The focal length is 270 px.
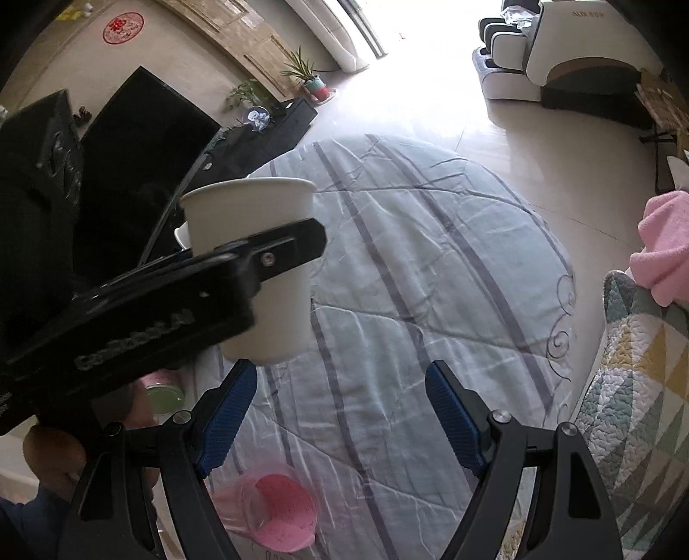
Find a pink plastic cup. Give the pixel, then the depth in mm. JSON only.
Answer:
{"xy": [280, 512], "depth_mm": 138}

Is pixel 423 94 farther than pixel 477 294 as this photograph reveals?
Yes

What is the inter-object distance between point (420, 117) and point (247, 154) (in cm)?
111.5

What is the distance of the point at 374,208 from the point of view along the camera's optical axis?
214mm

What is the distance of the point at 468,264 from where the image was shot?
15.9 cm

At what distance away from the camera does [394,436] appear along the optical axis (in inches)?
5.86

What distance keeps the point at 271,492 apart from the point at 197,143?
1.88m

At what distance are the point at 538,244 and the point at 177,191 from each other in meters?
1.87

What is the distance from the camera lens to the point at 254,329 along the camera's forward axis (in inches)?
4.74

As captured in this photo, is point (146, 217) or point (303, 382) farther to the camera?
point (146, 217)

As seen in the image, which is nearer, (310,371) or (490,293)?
(490,293)

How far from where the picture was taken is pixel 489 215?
162 millimetres

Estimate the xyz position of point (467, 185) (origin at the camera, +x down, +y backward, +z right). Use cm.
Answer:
(-8.6, -17.8, 10.0)

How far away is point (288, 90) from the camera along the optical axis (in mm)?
1692

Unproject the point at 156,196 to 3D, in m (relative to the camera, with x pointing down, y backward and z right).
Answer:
(-0.644, -1.343, -1.191)

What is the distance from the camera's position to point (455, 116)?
1094 millimetres

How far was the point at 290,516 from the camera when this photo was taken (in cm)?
13.8

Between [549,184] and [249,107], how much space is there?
2012 mm
